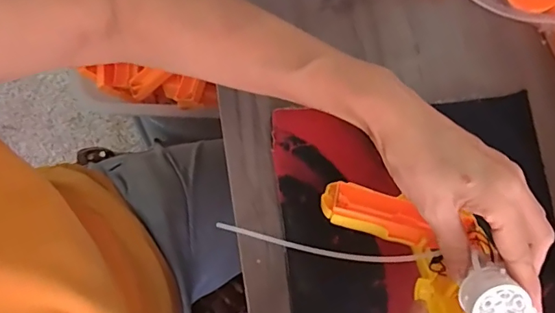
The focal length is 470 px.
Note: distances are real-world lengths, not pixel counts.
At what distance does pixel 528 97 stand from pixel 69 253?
39.7 cm

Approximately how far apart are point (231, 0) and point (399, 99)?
0.126m

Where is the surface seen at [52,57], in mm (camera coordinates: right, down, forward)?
(-136, -60, 283)

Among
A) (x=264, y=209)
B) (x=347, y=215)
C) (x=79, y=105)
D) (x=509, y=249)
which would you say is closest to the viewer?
(x=509, y=249)

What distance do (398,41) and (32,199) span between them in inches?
12.87

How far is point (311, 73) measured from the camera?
0.941ft

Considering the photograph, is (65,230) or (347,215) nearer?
(65,230)

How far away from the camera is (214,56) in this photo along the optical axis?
0.309 meters

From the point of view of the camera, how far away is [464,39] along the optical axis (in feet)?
1.432

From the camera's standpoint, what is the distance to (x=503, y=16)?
0.441 m

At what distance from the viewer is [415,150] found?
273mm

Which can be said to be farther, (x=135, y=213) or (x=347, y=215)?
(x=135, y=213)

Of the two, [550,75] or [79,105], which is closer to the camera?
[550,75]

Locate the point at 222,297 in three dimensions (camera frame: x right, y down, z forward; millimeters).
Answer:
(-67, 172, 575)

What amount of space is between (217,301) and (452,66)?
378 mm

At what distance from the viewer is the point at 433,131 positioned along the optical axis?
0.266 m

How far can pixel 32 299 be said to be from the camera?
254mm

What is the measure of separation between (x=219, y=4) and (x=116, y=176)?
291 mm

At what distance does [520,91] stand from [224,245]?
34.6 cm

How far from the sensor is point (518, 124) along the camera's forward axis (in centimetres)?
42.3

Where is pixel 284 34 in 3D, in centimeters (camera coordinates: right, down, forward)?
(0.5, -7.7, 29.7)

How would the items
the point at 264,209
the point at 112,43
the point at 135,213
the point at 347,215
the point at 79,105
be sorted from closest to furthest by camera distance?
the point at 112,43, the point at 347,215, the point at 264,209, the point at 135,213, the point at 79,105

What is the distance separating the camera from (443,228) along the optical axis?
0.292 metres
